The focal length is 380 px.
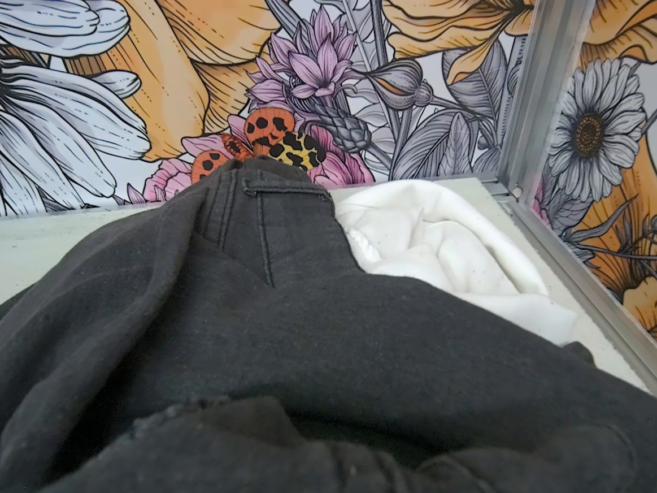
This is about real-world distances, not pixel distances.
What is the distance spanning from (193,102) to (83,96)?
0.326ft

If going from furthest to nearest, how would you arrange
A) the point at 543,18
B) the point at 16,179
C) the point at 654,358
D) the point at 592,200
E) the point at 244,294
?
the point at 16,179 → the point at 543,18 → the point at 592,200 → the point at 654,358 → the point at 244,294

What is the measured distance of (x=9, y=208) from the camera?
45.4 centimetres

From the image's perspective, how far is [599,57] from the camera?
355 millimetres

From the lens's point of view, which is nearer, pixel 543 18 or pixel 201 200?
pixel 201 200

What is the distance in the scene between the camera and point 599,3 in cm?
35.3

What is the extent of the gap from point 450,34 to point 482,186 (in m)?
0.145

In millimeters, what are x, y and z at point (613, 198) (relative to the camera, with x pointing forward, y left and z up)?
(340, -264, 41)

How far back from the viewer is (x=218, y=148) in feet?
1.447

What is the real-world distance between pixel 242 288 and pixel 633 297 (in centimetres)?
34.5

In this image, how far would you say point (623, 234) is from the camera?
329 millimetres

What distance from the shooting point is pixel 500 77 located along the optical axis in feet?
1.405

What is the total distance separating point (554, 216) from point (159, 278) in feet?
1.411

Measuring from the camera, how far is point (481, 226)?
0.819ft

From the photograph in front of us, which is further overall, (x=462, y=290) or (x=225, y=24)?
(x=225, y=24)

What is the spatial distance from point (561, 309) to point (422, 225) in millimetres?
100

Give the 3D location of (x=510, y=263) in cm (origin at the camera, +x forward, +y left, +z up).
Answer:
(22.9, -11.4, -1.1)

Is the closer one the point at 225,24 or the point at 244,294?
the point at 244,294

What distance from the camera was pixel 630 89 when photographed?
0.321m

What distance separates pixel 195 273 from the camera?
0.168 metres

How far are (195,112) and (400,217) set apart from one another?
0.267 m

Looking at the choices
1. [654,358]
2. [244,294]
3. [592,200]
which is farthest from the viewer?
[592,200]

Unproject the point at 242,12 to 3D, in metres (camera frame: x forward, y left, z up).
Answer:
(0.378, 0.076, 0.194)
